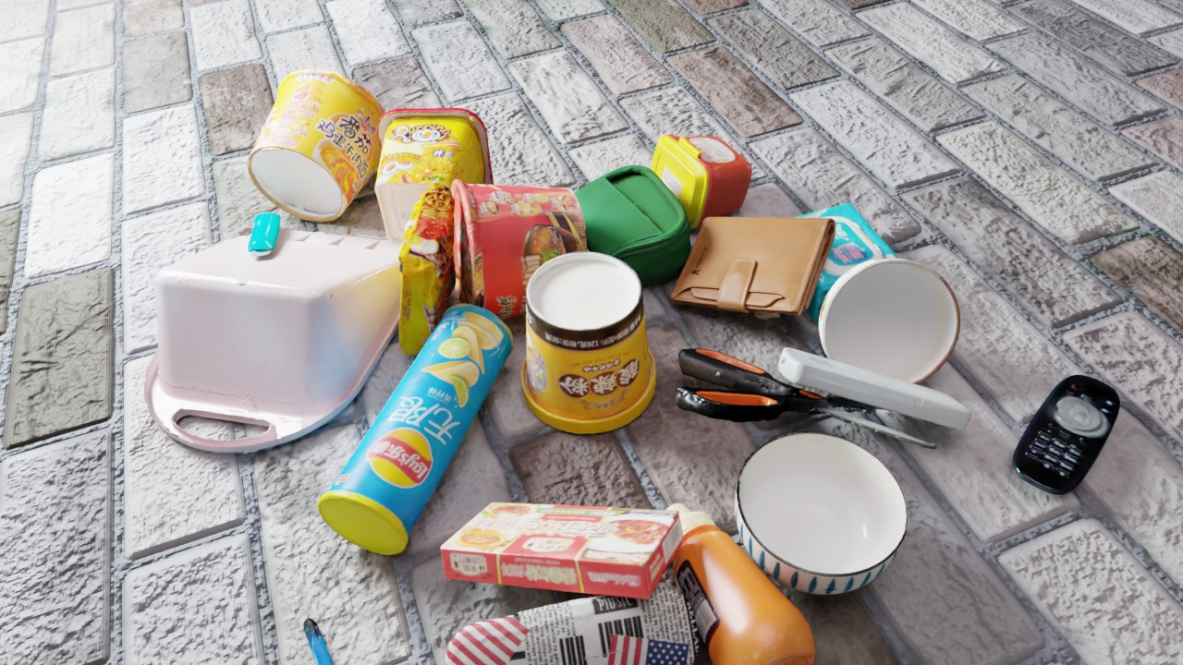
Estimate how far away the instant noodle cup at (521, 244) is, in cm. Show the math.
Edges: (506, 185), (506, 319)
Real span: about 12.5 cm
Apparent span = 319 - 185 = 134 px
Focal length: about 850 px
Distance = focal length * real span / apparent span = 850 * 12.5 / 134 = 79.3 cm
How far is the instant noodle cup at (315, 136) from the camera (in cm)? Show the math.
Edges: (346, 77), (288, 212)
Real span: about 15.9 cm
Apparent span = sqrt((346 - 288)^2 + (212 - 77)^2) = 147 px
Distance = focal length * real span / apparent span = 850 * 15.9 / 147 = 91.9 cm
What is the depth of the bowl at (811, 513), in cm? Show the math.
Edges: (735, 515), (908, 516)
Real span: about 12.3 cm
Apparent span = sqrt((908 - 735)^2 + (516 - 515)^2) = 173 px
Distance = focal length * real span / apparent span = 850 * 12.3 / 173 = 60.4 cm
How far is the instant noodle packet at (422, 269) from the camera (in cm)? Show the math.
Edges: (424, 191), (422, 346)
Real span: about 14.0 cm
Apparent span = sqrt((424 - 422)^2 + (346 - 191)^2) = 155 px
Distance = focal length * real span / apparent span = 850 * 14.0 / 155 = 76.8 cm
